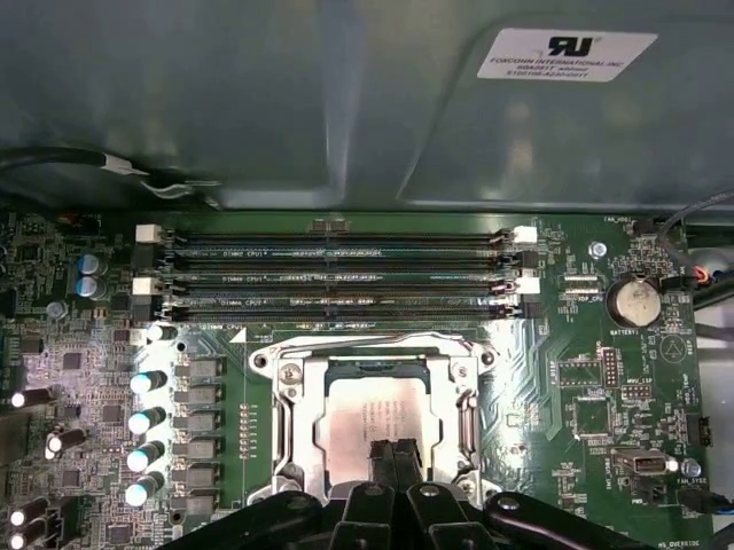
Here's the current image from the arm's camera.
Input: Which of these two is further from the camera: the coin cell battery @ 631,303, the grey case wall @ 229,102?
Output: the coin cell battery
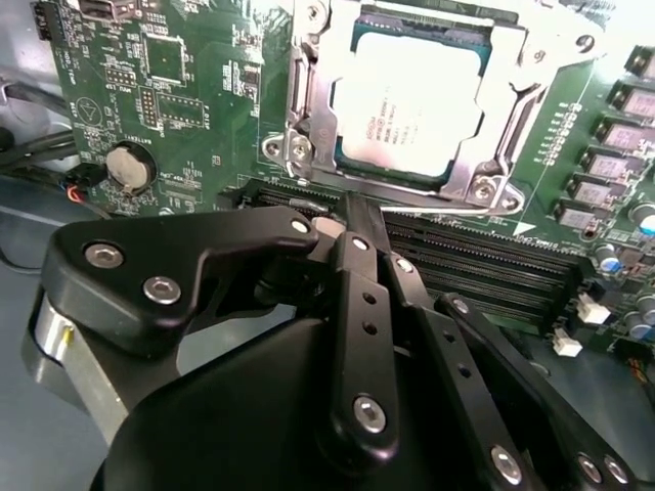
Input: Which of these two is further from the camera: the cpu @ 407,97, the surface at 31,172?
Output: the surface at 31,172
